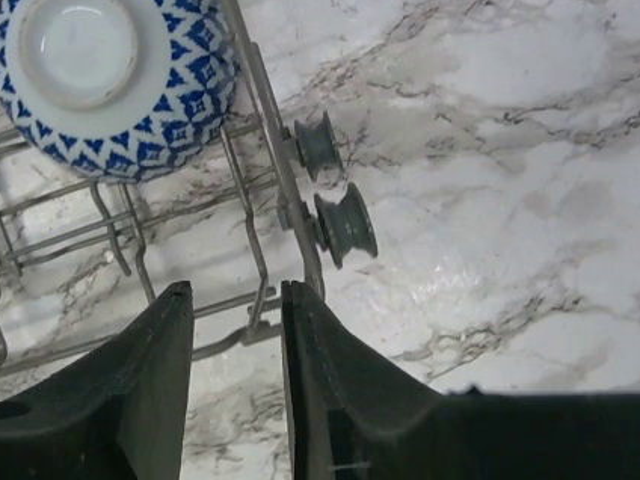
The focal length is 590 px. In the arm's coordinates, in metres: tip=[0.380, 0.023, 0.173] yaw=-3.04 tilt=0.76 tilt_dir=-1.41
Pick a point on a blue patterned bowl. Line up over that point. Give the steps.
Blue patterned bowl: at (115, 64)
Going straight down, the gripper lands at: (272, 223)
Gap right in the picture ≈ -0.057 m
Gap up in the picture ≈ 0.072 m
Picture right, in the arm's axes = (cos(yaw), sin(yaw)) = (cos(-3.04), sin(-3.04)) = (-0.995, -0.101)
Picture up, in the arm's axes = (-sin(yaw), cos(yaw)) = (0.101, -0.995)
Move = gap right · picture right + gap up · picture up = -0.057 · (-0.995, -0.101) + 0.072 · (0.101, -0.995) = (0.064, -0.066) m
New position = tip + move = (0.380, 0.023) + (0.064, -0.066) = (0.444, -0.043) m
Distance to move = √(0.064² + (-0.066)²) = 0.092 m
Already lined up (within 0.02 m)? 0.092 ≥ 0.02, so no
